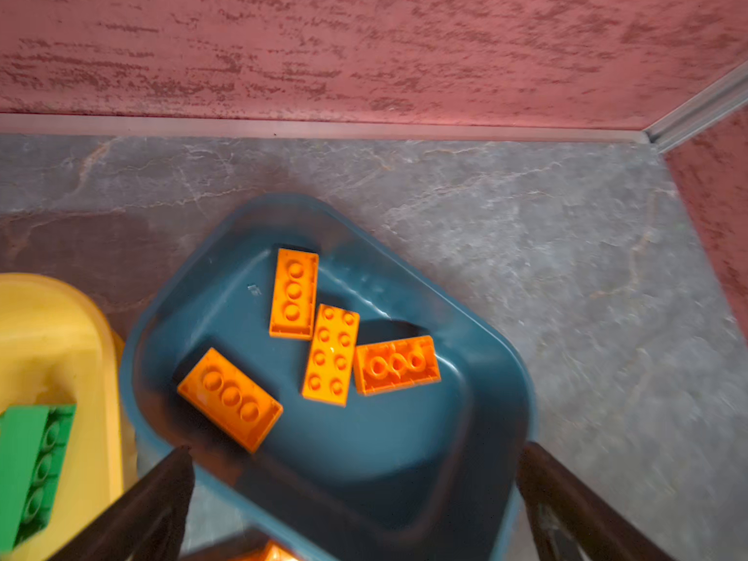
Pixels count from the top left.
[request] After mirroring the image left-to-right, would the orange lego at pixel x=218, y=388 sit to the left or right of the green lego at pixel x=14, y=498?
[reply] Left
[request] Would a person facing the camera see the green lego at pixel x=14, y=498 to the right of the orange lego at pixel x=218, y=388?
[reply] Yes
